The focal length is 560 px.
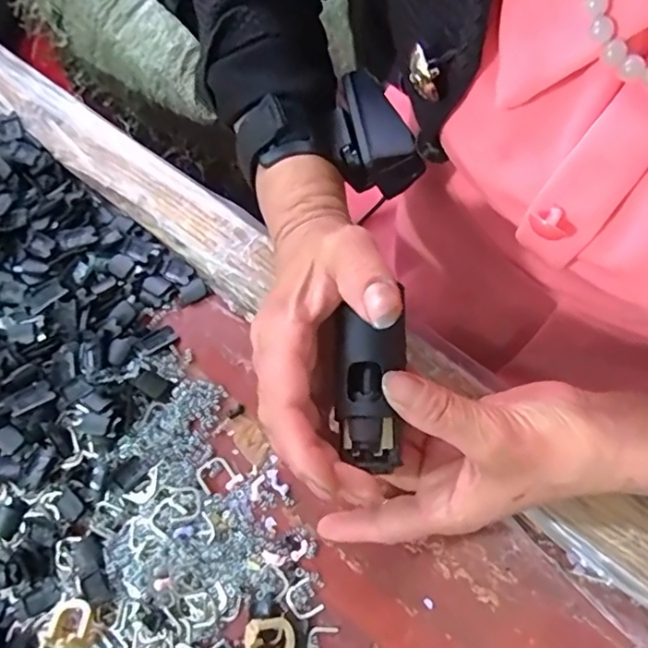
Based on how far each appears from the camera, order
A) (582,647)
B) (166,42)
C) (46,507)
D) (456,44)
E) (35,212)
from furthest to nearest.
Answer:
(166,42) → (35,212) → (46,507) → (582,647) → (456,44)

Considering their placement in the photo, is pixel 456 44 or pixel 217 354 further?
pixel 217 354

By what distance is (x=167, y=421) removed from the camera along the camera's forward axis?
33.2 centimetres

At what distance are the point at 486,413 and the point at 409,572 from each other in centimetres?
12.5

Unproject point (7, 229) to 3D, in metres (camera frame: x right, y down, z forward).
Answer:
(-0.196, -0.058, 0.367)

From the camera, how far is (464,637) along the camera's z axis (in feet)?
0.904

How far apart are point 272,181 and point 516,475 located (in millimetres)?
181

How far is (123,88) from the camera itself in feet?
1.499

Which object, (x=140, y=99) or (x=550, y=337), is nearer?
(x=550, y=337)

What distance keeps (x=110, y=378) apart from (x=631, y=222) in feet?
0.943

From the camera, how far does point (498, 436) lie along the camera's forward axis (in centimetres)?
21.4

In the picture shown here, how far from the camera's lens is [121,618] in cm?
30.2

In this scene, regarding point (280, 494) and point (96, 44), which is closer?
point (280, 494)

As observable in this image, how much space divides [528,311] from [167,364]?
0.222 m

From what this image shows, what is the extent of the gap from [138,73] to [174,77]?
0.102ft

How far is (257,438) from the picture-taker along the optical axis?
0.329m

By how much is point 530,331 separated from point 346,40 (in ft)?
0.976

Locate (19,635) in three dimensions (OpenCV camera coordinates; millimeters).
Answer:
(-165, 170, 305)

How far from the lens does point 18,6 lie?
1.665ft

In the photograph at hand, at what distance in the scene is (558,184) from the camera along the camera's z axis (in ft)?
0.621

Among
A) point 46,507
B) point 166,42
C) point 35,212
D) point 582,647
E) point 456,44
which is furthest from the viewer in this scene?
point 166,42

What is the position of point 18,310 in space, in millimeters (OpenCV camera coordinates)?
(-184, -7, 353)

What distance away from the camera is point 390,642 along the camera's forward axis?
282 millimetres
